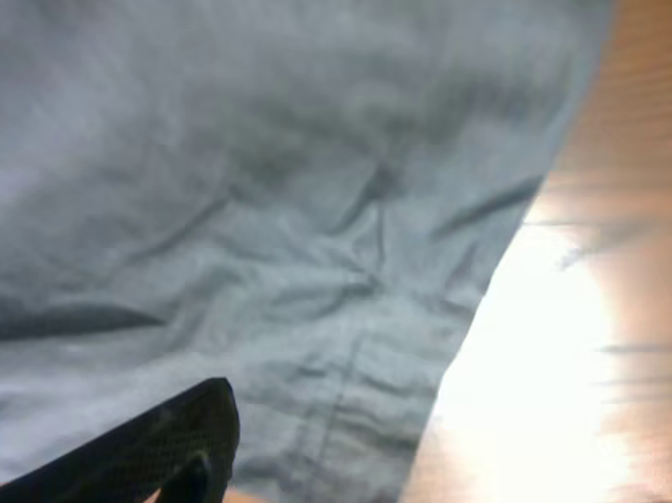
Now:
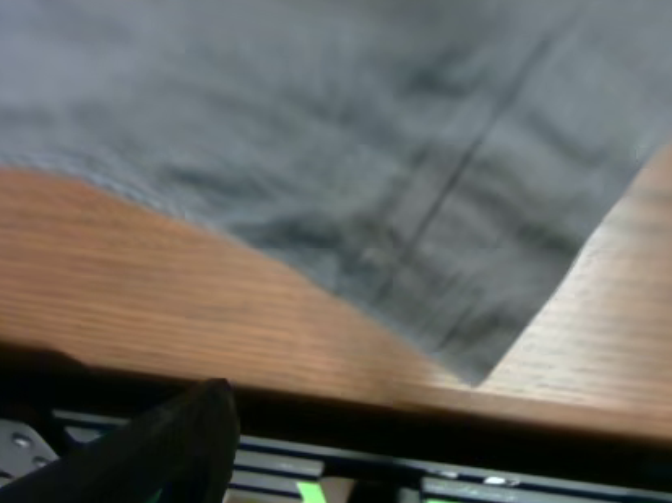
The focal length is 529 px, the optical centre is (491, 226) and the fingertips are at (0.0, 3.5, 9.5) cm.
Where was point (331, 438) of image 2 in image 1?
out of view
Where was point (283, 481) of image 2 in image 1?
out of view
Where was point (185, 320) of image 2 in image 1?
out of view
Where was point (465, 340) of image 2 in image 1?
out of view
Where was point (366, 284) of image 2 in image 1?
[296, 496]
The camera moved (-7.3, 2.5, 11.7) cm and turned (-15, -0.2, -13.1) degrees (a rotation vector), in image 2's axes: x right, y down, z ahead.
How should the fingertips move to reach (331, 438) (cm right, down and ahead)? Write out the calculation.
Same point in image 1: out of view, so can't triangulate
Depth ~ 23.1 cm
Right of the camera = (x - centre x) * depth / focal length = (331 - 491) * 23.1 / 529 = -7.0 cm
Down from the camera = (y - centre y) * depth / focal length = (438 - 226) * 23.1 / 529 = 9.3 cm
Offset = (right, down, depth) - fingertips = (-7.0, 9.3, 23.1) - (0.0, 3.5, 9.5) = (-7.0, 5.8, 13.6) cm
Is that point where the fingertips would close? no
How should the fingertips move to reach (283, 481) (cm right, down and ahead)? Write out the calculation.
Same point in image 1: out of view, so can't triangulate
Depth ~ 24.9 cm
Right of the camera = (x - centre x) * depth / focal length = (283 - 491) * 24.9 / 529 = -9.8 cm
Down from the camera = (y - centre y) * depth / focal length = (481 - 226) * 24.9 / 529 = 12.0 cm
Offset = (right, down, depth) - fingertips = (-9.8, 12.0, 24.9) - (0.0, 3.5, 9.5) = (-9.8, 8.5, 15.4) cm
Is that point where the fingertips would close? no
